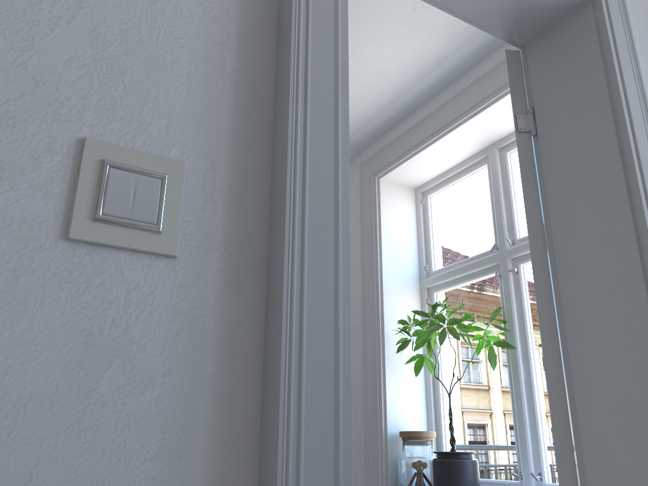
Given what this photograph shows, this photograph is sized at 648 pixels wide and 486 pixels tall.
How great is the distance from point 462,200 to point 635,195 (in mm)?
2232

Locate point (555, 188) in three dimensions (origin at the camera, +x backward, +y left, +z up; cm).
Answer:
(-140, -58, 15)

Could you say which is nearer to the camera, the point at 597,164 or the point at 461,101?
the point at 597,164

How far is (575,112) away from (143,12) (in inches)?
42.1

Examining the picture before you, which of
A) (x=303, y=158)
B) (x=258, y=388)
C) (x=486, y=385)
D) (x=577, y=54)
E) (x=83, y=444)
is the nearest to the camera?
(x=83, y=444)

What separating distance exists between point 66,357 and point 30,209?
17 cm

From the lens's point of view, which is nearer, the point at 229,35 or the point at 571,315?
the point at 229,35

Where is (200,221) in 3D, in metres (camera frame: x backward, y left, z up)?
(-0.71, 0.16, 0.03)

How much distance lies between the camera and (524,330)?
283 centimetres

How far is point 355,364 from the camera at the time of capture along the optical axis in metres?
3.49

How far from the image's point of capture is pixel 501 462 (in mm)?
2840

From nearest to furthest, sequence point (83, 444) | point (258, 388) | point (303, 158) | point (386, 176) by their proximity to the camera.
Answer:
1. point (83, 444)
2. point (258, 388)
3. point (303, 158)
4. point (386, 176)

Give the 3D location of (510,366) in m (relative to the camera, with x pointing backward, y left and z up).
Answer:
(-2.84, -0.95, -0.60)

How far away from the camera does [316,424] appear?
661mm

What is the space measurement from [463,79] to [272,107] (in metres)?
2.50

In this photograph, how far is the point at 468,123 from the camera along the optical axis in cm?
302

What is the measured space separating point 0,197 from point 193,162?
0.23m

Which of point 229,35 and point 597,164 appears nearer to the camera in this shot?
point 229,35

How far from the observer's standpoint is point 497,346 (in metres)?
2.84

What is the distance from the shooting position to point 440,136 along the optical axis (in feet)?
10.4

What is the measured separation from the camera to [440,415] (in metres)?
3.25

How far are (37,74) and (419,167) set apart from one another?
9.82 feet

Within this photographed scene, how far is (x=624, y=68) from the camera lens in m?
1.34
